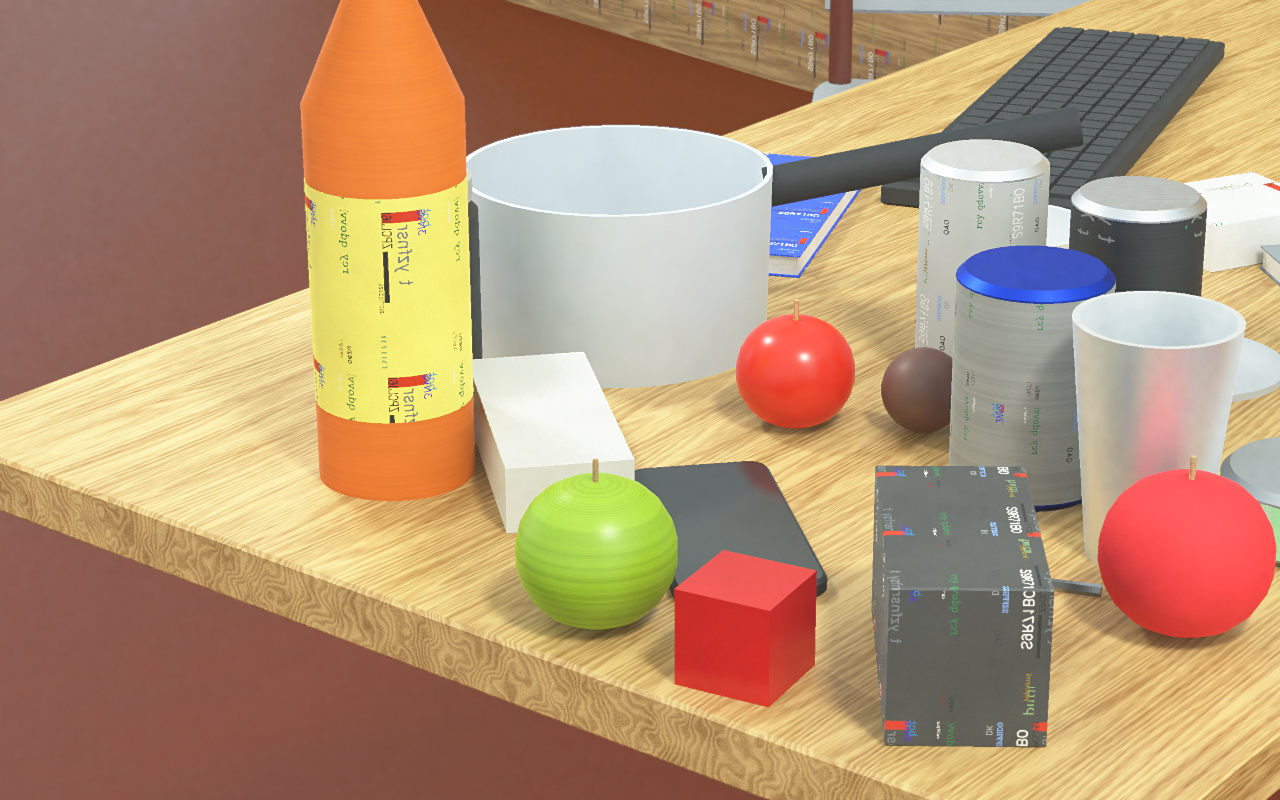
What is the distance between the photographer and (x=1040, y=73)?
6.625 ft

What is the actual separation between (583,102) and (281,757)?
2.45 meters

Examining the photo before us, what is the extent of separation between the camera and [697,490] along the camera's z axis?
133.7cm

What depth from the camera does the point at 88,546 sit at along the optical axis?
129.68 inches

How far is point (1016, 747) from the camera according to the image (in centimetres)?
111.7

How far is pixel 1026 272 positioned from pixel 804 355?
0.13m

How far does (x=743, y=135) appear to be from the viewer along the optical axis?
192.6cm

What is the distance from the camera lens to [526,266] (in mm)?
1473

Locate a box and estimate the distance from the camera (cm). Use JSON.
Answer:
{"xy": [960, 607], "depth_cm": 109.5}

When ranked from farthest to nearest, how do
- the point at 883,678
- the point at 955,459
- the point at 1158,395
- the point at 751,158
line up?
the point at 751,158 > the point at 955,459 > the point at 1158,395 > the point at 883,678

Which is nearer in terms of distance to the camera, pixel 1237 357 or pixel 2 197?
pixel 1237 357

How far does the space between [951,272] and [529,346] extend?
0.737 ft

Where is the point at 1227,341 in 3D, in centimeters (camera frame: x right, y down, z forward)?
(25.3, -2.5, 121.9)

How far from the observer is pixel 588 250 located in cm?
145.6

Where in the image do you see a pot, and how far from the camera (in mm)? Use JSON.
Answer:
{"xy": [661, 264], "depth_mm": 1461}

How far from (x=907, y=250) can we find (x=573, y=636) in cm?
55.2

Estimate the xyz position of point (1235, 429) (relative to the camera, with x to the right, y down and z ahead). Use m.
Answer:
(0.300, 0.015, 1.426)

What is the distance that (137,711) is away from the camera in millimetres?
2910

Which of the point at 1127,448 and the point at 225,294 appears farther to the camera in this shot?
the point at 225,294
